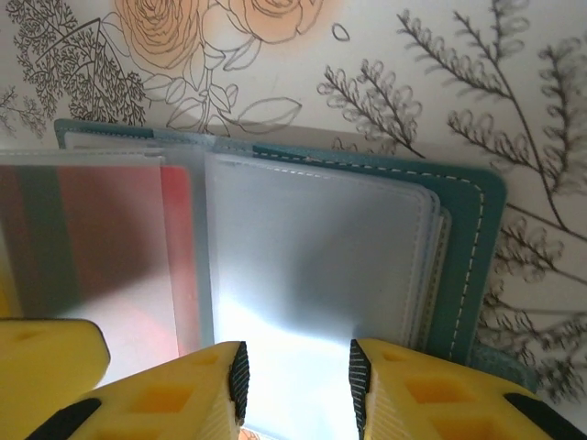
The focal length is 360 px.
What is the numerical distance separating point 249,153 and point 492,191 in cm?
5.9

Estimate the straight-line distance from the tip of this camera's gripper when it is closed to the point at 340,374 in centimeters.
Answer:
1.5

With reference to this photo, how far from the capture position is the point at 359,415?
0.294 feet

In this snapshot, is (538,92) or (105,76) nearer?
(538,92)

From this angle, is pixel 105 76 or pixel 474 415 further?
pixel 105 76

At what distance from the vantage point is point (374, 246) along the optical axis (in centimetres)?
8.3

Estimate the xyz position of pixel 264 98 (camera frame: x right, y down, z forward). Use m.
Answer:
(-0.008, -0.031, 0.092)

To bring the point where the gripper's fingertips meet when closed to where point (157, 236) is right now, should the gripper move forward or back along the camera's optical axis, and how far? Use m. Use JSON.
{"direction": "forward", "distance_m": 0.026}

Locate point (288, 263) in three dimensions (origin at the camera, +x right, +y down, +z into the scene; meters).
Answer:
(-0.002, 0.012, 0.096)

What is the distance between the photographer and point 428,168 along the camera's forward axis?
2.97 inches

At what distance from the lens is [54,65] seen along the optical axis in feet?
0.451

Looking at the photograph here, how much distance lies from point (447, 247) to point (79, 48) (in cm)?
13.8

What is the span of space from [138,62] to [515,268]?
12.0cm

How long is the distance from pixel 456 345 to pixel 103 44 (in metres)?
0.140

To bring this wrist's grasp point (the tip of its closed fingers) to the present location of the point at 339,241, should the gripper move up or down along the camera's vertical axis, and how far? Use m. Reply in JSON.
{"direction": "up", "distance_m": 0.030}

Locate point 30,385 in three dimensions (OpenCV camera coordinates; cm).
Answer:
(-5.7, 3.6, 7.6)

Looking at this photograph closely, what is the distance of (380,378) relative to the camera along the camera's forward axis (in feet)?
0.233

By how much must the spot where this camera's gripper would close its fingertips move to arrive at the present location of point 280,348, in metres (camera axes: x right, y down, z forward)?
(-0.006, 0.003, 0.014)

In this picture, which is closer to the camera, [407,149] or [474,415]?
[474,415]

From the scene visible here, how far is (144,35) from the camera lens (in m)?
0.108

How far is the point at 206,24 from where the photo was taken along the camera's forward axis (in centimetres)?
9.5

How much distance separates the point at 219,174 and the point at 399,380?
67 millimetres

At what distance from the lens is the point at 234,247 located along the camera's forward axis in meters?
0.103

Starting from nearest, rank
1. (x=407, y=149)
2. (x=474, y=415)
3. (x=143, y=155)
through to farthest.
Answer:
(x=474, y=415) → (x=407, y=149) → (x=143, y=155)

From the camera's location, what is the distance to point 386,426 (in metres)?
0.067

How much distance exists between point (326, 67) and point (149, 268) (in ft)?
0.294

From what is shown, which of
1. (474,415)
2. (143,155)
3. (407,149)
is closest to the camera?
(474,415)
